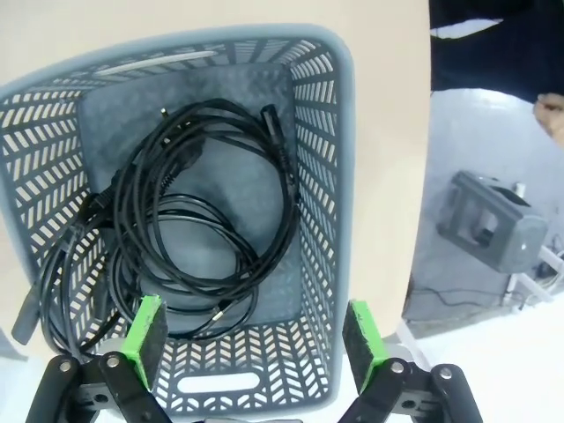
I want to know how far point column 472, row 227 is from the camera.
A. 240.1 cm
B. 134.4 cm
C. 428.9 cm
B. 134.4 cm
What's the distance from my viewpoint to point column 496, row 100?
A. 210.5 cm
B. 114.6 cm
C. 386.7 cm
B. 114.6 cm
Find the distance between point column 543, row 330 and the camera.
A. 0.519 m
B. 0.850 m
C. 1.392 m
C. 1.392 m
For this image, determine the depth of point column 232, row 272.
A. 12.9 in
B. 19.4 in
A. 12.9 in
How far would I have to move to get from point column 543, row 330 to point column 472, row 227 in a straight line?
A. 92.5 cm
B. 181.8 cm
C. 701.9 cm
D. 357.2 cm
A. 92.5 cm
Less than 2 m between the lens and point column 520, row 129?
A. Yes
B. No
A. Yes
